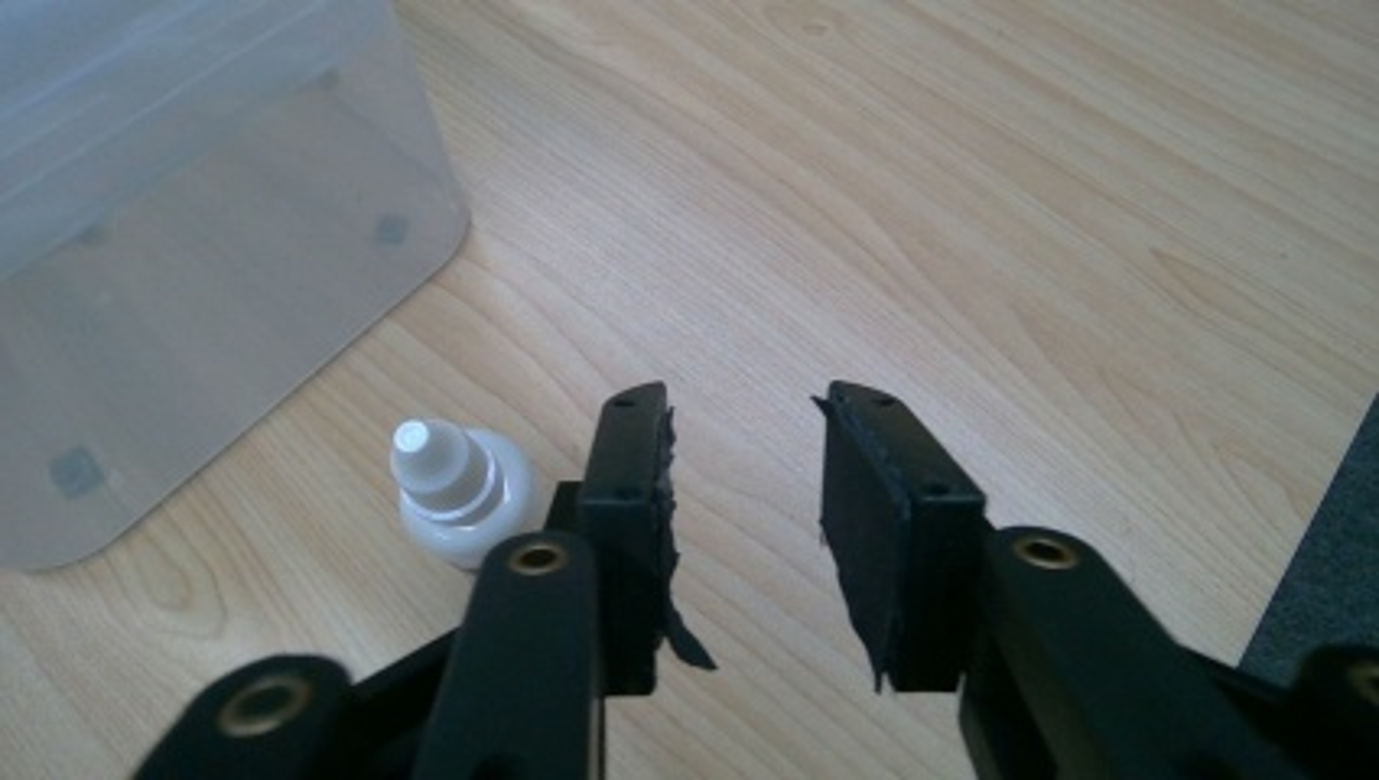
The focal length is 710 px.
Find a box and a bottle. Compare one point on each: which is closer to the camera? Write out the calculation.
Box: pixel (196, 245), depth ≈ 16.1 cm
Bottle: pixel (453, 489), depth ≈ 13.9 cm
Depths: 13.9 < 16.1
Closer to the camera: bottle
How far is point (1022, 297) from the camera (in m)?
0.24
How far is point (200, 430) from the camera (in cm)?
19.9
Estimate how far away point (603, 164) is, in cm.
26.0
